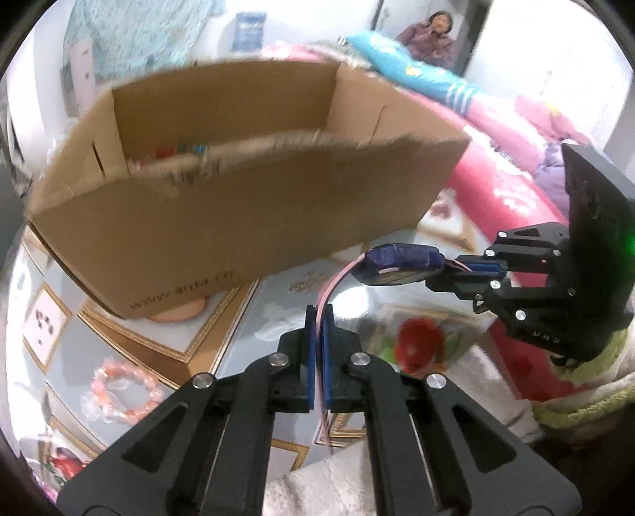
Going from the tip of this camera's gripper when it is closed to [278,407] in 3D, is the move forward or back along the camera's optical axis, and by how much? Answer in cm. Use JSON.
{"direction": "back", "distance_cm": 6.4}

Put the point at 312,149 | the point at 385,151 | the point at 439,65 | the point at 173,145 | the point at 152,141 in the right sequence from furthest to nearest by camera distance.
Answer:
the point at 439,65 > the point at 173,145 > the point at 152,141 > the point at 385,151 > the point at 312,149

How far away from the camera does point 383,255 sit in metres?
0.120

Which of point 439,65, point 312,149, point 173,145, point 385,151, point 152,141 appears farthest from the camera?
point 439,65

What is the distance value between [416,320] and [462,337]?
0.054m

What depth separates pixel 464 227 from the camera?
0.872 ft

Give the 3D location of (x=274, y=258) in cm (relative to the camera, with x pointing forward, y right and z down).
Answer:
(16.3, -3.0, 0.3)

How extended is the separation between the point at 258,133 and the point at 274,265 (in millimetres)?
217

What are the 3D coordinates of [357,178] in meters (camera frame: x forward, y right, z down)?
(0.135, 0.022, -0.043)

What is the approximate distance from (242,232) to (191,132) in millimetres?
215

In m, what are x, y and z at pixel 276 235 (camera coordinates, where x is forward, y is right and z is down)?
(0.143, -0.025, -0.010)

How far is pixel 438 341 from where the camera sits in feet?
0.565

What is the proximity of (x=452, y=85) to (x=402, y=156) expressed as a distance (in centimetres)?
67.6

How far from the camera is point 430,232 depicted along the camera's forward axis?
246 mm

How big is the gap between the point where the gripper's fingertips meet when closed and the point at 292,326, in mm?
38

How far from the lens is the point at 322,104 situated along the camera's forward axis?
30.4cm

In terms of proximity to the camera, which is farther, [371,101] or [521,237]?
[371,101]

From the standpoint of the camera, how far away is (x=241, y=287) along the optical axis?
0.169 m

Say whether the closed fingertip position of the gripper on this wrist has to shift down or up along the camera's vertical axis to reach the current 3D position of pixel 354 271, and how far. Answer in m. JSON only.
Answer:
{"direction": "up", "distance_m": 0.025}

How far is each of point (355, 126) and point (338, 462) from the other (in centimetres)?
35.0

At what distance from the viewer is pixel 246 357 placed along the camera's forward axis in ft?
0.461

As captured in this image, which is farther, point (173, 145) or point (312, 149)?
point (173, 145)

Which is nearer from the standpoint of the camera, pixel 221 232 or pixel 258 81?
pixel 221 232

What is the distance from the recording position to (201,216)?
0.100m

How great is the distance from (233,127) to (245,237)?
21.8 centimetres

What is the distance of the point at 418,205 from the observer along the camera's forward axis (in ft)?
0.695

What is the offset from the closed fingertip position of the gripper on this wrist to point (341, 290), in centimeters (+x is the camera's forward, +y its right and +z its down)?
(5.3, 1.7, -0.6)
